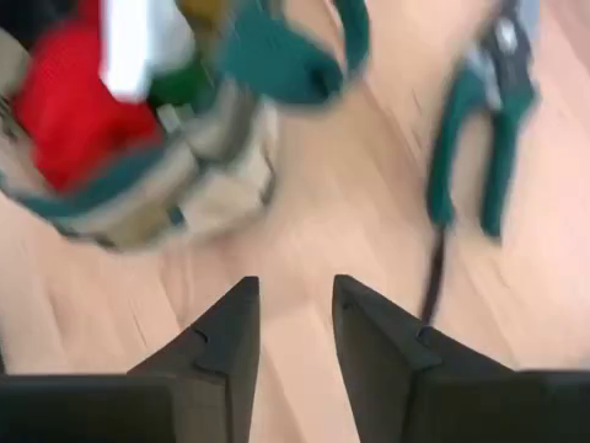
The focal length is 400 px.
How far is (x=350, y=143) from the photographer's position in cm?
26.5

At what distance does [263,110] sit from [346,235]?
4.26 inches

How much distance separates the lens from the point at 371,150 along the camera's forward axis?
26.3 centimetres

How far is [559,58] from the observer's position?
9.92 inches

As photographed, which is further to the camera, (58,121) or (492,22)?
(492,22)

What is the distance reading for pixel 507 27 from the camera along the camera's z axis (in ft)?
0.809

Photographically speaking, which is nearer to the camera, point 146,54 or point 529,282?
point 146,54

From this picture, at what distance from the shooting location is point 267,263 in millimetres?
265

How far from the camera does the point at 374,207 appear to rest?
0.849 ft

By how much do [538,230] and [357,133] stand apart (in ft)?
0.398

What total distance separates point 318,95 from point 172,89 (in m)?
0.063

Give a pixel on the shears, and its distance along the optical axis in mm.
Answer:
(503, 154), 239 mm

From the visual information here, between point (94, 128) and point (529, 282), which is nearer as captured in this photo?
point (94, 128)

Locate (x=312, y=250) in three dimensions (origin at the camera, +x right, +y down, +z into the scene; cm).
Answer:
(1.1, 1.9, 26.2)

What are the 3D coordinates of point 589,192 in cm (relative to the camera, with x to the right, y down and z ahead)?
(16.8, -1.6, 24.2)

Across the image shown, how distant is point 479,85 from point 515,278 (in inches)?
4.49

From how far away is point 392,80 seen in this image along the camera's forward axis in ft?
0.871

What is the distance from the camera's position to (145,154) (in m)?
0.134
